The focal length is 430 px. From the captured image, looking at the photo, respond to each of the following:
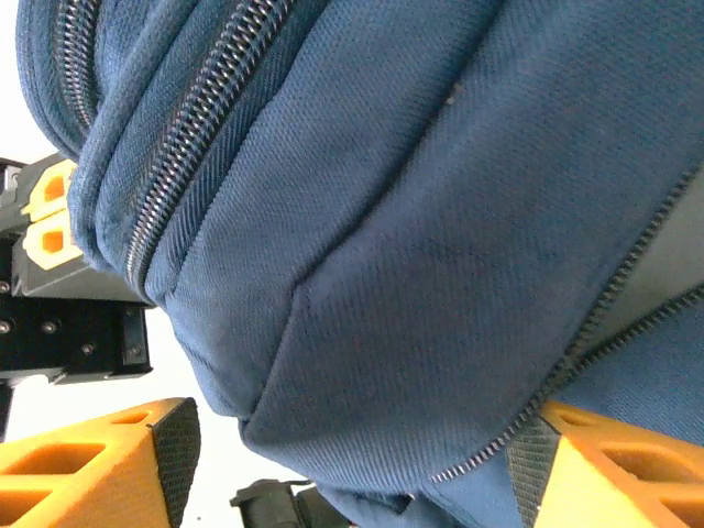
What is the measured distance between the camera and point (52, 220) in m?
0.157

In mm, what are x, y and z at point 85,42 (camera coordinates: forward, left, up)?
(82, 51, 42)

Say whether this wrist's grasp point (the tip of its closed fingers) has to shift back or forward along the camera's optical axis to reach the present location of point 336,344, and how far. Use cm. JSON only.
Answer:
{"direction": "back", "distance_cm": 1.9}

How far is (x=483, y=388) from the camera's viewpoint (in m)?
0.079

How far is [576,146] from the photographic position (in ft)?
0.225

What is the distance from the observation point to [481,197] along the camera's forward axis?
6.9 cm

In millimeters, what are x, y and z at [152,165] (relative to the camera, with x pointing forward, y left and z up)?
(75, 34, 17)

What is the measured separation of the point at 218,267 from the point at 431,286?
1.46 inches

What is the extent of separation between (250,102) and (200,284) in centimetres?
3.3

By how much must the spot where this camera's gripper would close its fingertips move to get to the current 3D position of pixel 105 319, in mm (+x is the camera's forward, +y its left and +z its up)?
(93, 107, 9)

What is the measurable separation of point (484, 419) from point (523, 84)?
57 millimetres

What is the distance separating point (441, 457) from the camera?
0.259ft

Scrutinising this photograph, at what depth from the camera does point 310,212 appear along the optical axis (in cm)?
7.4

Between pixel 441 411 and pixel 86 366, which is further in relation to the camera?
pixel 86 366

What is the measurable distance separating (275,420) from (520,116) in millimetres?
67

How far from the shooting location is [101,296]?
0.166 metres

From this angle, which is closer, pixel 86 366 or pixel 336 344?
pixel 336 344

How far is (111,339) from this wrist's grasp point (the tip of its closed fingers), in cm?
13.9

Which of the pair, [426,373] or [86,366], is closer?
[426,373]

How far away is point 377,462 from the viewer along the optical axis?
0.264 feet

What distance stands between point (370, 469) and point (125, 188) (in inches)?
2.67

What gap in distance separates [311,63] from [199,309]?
47 millimetres

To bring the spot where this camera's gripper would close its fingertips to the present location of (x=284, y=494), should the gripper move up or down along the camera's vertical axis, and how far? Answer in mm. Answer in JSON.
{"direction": "down", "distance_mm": 236}

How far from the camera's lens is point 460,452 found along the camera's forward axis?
7.8 cm

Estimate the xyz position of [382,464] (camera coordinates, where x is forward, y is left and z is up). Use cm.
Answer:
(8.0, -0.6, -3.8)
